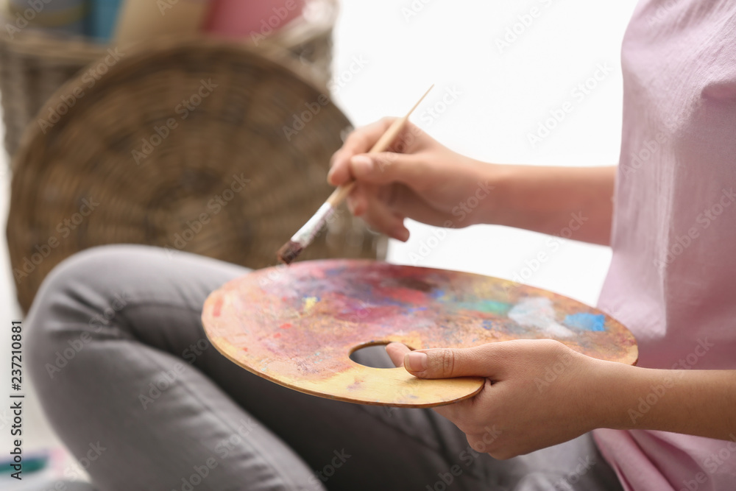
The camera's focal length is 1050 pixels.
the paintbrush located at (337, 196) aperture needed - 0.01 metres
the wooden palette located at (387, 310) length estimate - 0.34 metres
